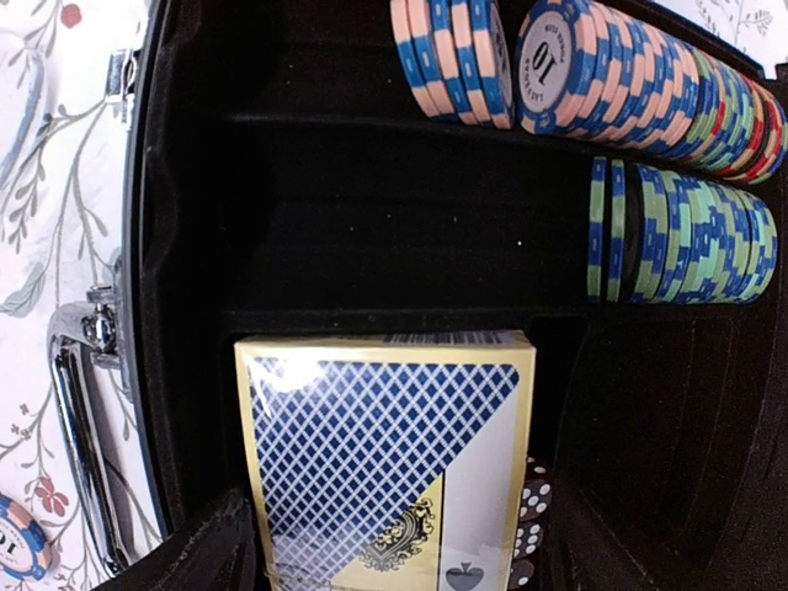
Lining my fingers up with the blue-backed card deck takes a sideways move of 0.4 cm left.
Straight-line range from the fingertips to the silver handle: 9.5 cm.
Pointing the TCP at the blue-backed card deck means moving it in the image up.
